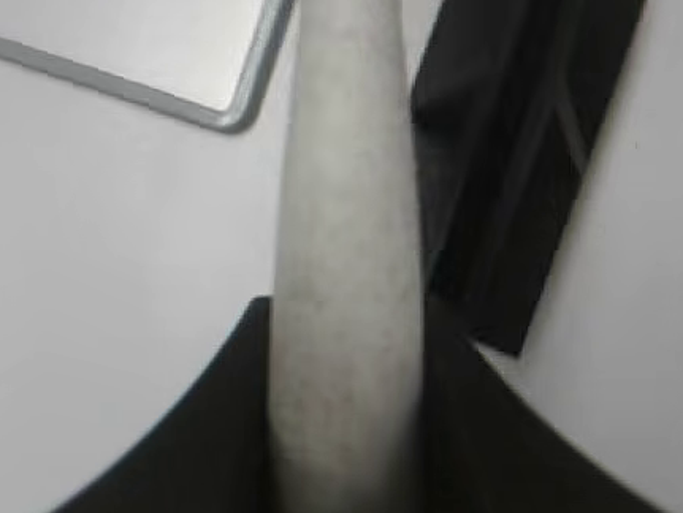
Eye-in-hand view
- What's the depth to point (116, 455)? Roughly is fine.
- 34 cm
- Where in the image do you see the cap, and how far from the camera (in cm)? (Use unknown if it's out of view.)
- unknown
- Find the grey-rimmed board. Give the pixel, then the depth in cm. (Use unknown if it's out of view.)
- (160, 81), 33 cm
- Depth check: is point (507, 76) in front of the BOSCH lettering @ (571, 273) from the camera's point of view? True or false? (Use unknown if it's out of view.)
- unknown
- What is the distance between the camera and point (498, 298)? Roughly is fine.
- 32 cm
